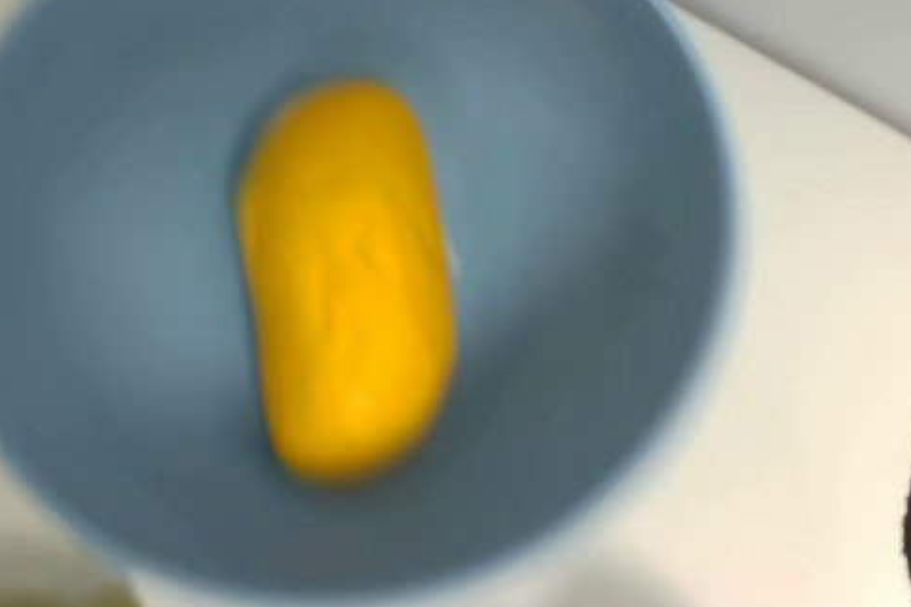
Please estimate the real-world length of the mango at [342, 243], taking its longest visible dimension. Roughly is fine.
~11 centimetres
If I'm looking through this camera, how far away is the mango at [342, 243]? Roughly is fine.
~32 centimetres
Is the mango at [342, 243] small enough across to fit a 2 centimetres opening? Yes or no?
no
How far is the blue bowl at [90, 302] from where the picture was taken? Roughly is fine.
~33 centimetres
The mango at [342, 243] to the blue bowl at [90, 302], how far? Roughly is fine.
~8 centimetres
